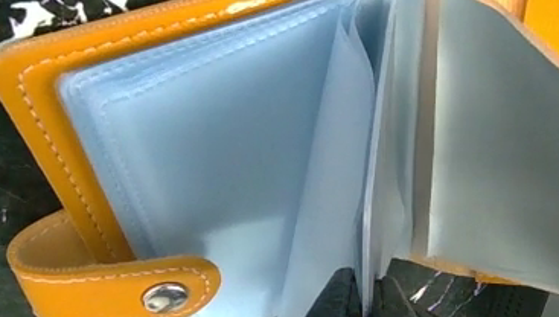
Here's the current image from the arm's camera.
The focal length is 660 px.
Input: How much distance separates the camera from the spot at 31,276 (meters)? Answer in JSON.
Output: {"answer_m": 0.13}
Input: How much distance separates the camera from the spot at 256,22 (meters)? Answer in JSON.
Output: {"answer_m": 0.12}
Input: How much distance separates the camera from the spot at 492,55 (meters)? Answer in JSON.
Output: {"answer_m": 0.13}
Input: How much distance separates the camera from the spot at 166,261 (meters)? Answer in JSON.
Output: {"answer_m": 0.14}
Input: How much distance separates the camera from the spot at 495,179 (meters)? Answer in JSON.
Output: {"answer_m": 0.15}
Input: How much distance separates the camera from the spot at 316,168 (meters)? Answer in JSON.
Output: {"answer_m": 0.15}
